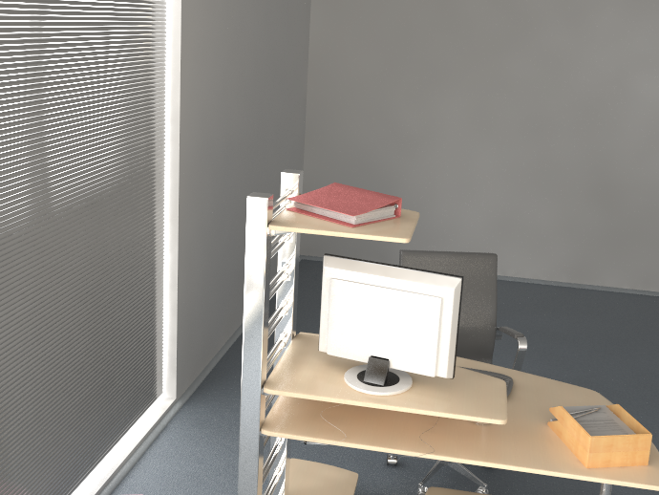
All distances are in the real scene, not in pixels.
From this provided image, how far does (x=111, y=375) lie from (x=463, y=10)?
4.39 metres

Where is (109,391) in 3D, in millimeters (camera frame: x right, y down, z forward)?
(-1027, 669, 3992)

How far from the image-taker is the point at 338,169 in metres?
7.41

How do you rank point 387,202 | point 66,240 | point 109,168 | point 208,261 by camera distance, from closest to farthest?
point 387,202 → point 66,240 → point 109,168 → point 208,261

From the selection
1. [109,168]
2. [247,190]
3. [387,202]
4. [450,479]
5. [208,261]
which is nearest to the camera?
[387,202]

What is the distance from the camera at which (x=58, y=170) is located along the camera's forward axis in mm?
3278

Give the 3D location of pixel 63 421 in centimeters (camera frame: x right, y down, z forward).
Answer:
(-111, 72, 356)

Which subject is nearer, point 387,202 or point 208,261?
point 387,202

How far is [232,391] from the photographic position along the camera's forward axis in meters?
4.97

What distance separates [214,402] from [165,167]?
1.37 meters

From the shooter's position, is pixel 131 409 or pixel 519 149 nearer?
pixel 131 409

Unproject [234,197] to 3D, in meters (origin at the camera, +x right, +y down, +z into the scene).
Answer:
(-0.61, -0.32, 5.44)

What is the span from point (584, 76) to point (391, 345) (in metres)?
4.57

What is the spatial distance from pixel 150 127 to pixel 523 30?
3.84 meters

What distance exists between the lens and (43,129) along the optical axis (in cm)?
312

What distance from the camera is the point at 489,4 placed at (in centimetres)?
682

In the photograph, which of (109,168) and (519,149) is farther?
(519,149)

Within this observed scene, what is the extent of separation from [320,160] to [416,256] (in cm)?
338

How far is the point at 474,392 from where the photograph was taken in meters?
3.03

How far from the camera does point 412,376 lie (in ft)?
10.3

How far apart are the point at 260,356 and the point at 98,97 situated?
138cm

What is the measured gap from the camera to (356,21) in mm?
7053

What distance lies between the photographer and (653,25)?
663cm
